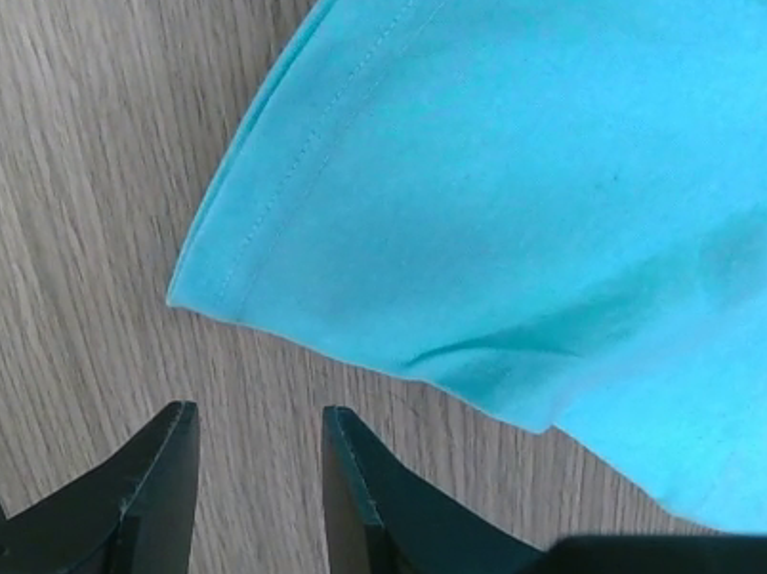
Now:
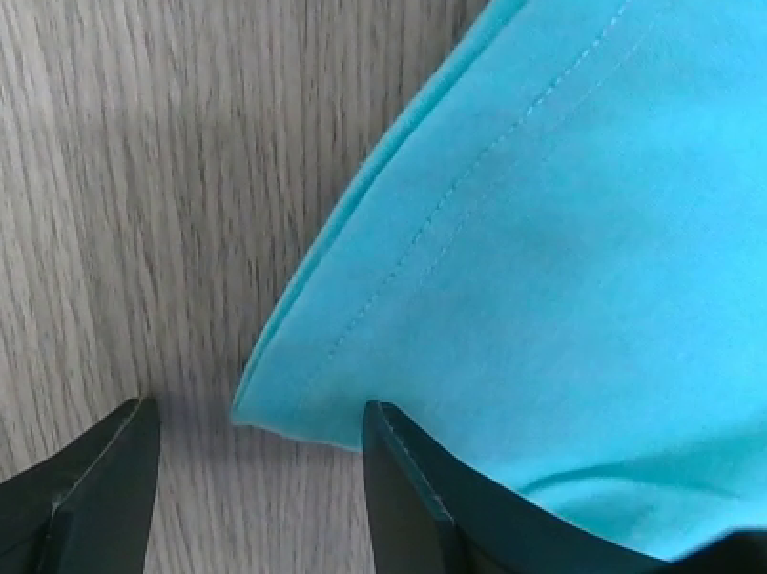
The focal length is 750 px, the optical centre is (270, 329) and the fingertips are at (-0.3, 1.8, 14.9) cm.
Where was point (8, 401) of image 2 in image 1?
out of view
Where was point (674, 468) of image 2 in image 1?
[526, 336]
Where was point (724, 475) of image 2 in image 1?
[564, 338]
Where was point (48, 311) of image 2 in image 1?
[2, 273]
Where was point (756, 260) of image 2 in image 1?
[571, 160]
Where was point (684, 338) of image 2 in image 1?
[523, 227]
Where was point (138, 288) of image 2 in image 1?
[69, 251]
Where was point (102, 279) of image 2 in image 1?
[43, 245]
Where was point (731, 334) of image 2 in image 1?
[560, 223]
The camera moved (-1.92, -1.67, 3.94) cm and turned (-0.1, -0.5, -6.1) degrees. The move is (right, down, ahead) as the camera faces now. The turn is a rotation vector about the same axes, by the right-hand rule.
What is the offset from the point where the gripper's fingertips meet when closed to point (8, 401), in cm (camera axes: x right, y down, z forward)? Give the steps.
Match in image 1: out of view, so can't triangulate
Depth ≈ 15.0 cm
Right of the camera = (x - centre x) * depth / focal length = (8 - 270) * 15.0 / 750 = -5.2 cm
Down from the camera = (y - centre y) * depth / focal length = (401 - 329) * 15.0 / 750 = 1.4 cm
Offset = (right, down, depth) - fingertips = (-5.2, 1.4, 15.0) - (-0.3, 1.8, 14.9) = (-4.9, -0.4, 0.1) cm
Between the fingers? maybe
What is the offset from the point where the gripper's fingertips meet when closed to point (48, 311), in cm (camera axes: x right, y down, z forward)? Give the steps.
Match in image 1: (2, 273)
Lens distortion: small
Corrected for the turn = (2, 273) rotated by (0.1, 0.5, 6.1) degrees = (17, 244)
Shift in y = 244 - 311 = -67 px
Pixels from centre = 244 - 329 = -85 px
Depth = (focal length * move down - pixels from centre * move ahead) / shift = (750 * (-1.67) - (-85) * 3.94) / (-67) = (-1252.5 - (-334.9)) / (-67) = -917.6 / (-67) = 13.7 cm
Right of the camera = (x - centre x) * depth / focal length = (48 - 270) * 13.7 / 750 = -4.1 cm
Down from the camera = (y - centre y) * depth / focal length = (311 - 329) * 13.7 / 750 = -0.3 cm
Offset = (right, down, depth) - fingertips = (-4.1, -0.3, 13.7) - (-0.3, 1.8, 14.9) = (-3.8, -2.1, -1.2) cm
Between the fingers? no
